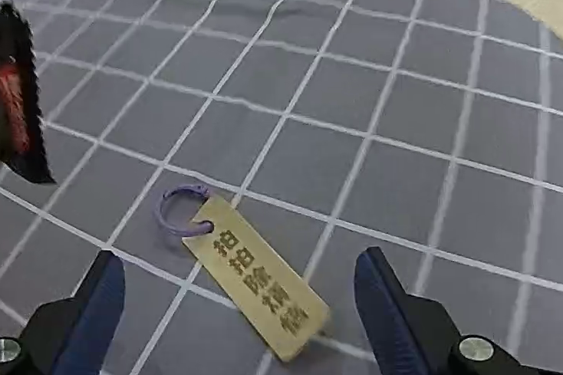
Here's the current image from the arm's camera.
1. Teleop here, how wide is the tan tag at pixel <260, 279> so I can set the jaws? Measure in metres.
0.020
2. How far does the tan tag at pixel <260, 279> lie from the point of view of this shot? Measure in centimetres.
13.5
